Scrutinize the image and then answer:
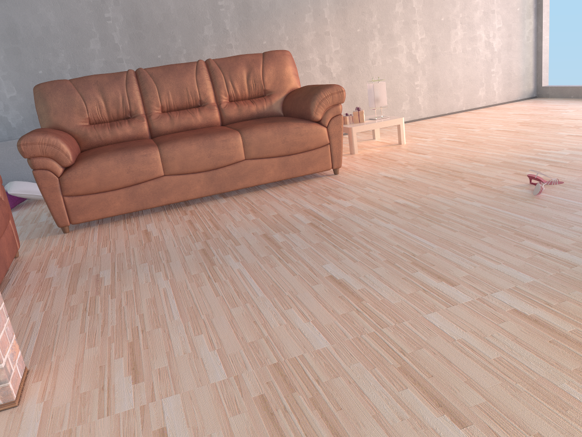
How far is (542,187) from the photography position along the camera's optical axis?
2670 millimetres

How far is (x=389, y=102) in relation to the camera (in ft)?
18.7

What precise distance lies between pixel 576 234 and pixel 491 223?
36 cm

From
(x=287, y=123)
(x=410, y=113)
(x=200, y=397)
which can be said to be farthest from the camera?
(x=410, y=113)

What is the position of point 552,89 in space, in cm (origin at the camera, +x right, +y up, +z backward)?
(316, 156, -608)

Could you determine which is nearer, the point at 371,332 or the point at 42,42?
the point at 371,332

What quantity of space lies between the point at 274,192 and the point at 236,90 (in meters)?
1.06

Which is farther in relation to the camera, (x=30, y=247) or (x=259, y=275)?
(x=30, y=247)

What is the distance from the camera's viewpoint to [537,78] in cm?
625

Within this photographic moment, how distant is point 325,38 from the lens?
527cm

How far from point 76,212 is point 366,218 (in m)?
1.85

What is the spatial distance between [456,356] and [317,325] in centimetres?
47

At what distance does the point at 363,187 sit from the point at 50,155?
1973 millimetres

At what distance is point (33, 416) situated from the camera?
142 centimetres

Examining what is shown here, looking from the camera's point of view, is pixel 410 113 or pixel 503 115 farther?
pixel 410 113

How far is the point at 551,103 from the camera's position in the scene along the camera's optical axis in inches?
224

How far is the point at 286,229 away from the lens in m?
2.71

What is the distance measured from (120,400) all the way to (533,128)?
13.7 feet

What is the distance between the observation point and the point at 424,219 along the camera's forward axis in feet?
8.38

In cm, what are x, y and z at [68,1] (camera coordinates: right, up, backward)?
(-196, 190, -443)

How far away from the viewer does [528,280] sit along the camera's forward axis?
178cm

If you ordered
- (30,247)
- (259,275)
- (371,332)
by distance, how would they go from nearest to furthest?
1. (371,332)
2. (259,275)
3. (30,247)

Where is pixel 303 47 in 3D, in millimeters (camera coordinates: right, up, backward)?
(126, 1767, -5215)
